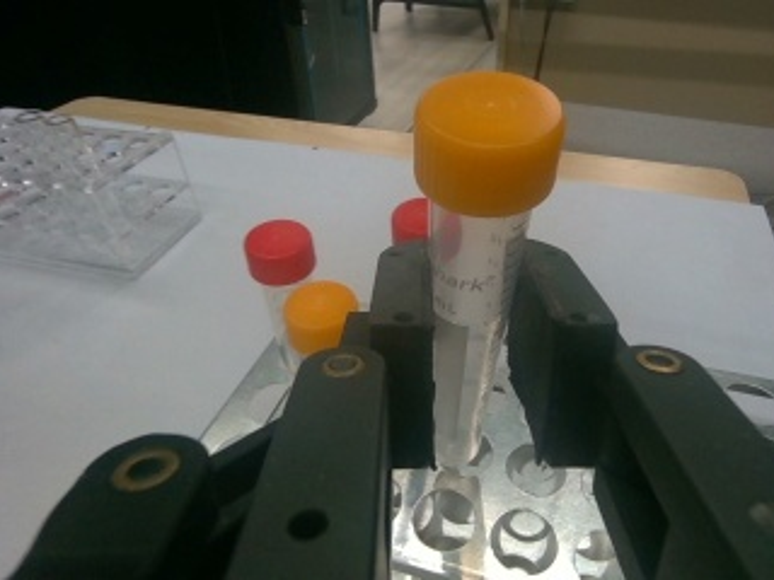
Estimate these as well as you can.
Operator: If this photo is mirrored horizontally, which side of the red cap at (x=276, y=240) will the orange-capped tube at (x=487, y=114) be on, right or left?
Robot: left
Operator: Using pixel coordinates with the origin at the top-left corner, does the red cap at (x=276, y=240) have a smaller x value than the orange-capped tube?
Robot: yes
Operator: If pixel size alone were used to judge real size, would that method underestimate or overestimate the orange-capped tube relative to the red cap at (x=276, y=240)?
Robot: overestimate
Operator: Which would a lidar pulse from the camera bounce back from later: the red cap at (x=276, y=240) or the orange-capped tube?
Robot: the red cap
